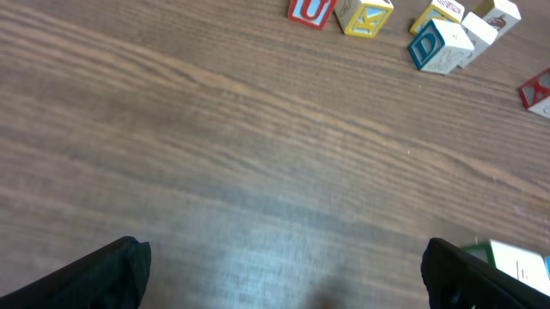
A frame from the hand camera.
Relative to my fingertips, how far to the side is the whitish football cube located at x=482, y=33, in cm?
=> 17.5 cm to the right
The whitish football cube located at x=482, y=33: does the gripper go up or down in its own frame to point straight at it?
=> up
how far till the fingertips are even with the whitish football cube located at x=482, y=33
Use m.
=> ~0.185 m
